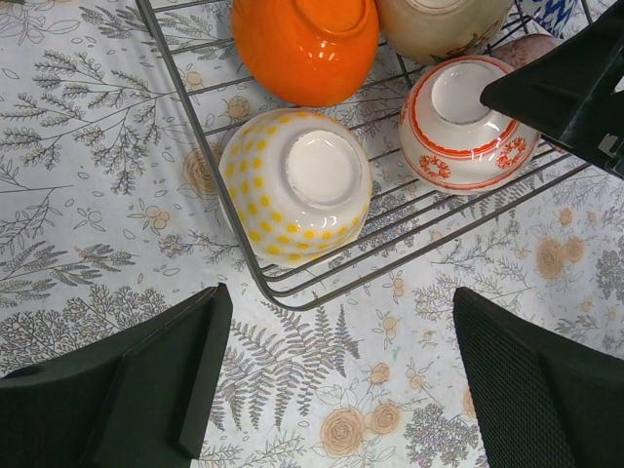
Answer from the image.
| the spot at <560, 156> minus the spot at <196, 190> depth | 13.5 centimeters |
| d_depth(the spot at <579, 93>, the spot at <588, 419>) | 15.5 centimeters |
| the spot at <337, 258>–the spot at <498, 71> distance | 18.9 centimeters |
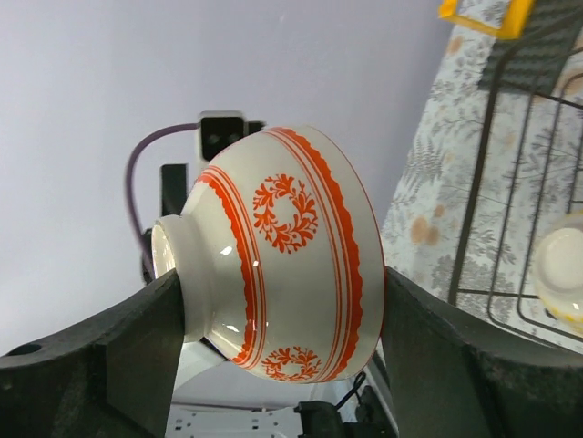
| the spot at <204, 78> minus the spot at <470, 136> depth | 10.9 centimeters |
| the spot at <258, 142>–the spot at <204, 78> distance | 58.4 centimeters |
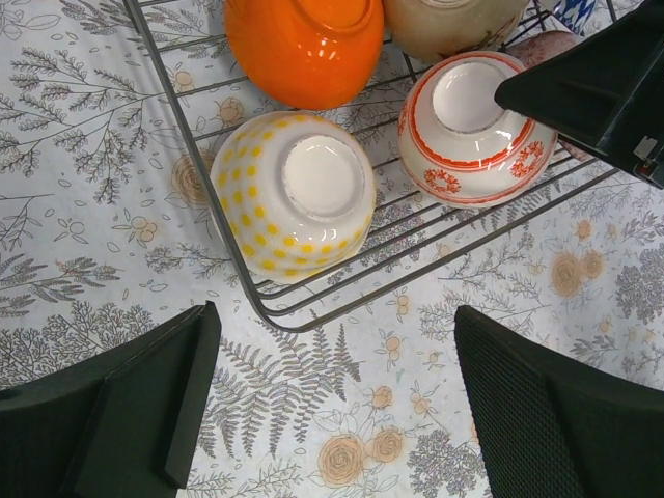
| the spot at <410, 396> minus the spot at <612, 85> depth | 15.5 centimeters |
| the spot at <608, 238>–the spot at <547, 132> distance | 26.2 centimeters |
